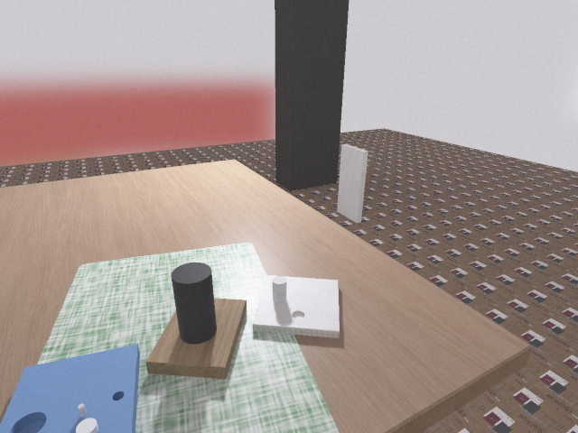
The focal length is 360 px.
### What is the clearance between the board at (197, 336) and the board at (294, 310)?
Approx. 0.5 in.

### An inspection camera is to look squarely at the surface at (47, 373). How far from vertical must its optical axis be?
Approx. 0°.

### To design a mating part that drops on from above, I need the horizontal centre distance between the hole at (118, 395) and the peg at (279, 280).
Approx. 7.2 in.

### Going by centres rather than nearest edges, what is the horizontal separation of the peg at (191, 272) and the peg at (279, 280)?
Approx. 3.9 in.

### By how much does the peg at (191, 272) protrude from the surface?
Approx. 2.7 in.

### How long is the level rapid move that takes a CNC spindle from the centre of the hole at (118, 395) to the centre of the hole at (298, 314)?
Approx. 7.1 in.

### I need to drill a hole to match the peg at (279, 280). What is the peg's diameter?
Approx. 0.6 in.

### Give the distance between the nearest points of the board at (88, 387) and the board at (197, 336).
Approx. 0.3 in.

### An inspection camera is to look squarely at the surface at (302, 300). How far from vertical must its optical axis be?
Approx. 0°.

